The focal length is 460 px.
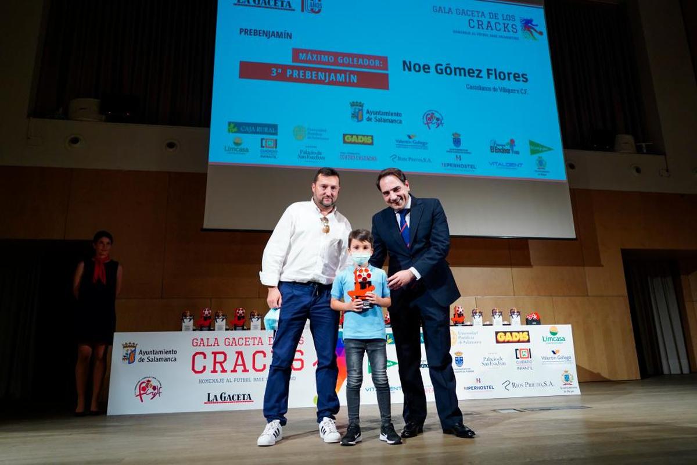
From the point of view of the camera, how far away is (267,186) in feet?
13.8

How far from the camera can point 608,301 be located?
535 centimetres

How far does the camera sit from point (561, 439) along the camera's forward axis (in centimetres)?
185

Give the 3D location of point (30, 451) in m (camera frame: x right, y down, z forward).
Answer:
(-1.32, 0.91, 1.90)

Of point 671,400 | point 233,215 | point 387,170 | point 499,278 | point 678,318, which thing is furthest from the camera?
point 678,318

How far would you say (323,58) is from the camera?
4.43 metres

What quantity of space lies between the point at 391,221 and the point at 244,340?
1.84 metres

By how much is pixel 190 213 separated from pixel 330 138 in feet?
5.66

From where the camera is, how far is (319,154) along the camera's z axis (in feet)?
13.9

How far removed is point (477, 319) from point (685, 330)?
3849 millimetres

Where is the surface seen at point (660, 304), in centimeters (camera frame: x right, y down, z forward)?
(429, 99, 627)

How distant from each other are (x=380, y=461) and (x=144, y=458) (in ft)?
2.93

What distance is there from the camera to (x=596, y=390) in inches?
162

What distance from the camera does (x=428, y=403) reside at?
341 cm

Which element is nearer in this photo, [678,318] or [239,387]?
[239,387]

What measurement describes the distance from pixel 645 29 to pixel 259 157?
5.81m

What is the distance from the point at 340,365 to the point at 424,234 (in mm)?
1739

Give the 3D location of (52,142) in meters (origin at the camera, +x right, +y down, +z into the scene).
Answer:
(-3.06, -0.93, 4.71)

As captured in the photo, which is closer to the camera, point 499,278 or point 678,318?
point 499,278

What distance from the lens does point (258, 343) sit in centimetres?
357

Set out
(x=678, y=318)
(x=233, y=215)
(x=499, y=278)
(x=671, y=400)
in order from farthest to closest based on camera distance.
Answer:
(x=678, y=318), (x=499, y=278), (x=233, y=215), (x=671, y=400)

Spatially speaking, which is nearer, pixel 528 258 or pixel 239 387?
pixel 239 387

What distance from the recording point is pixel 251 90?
4262mm
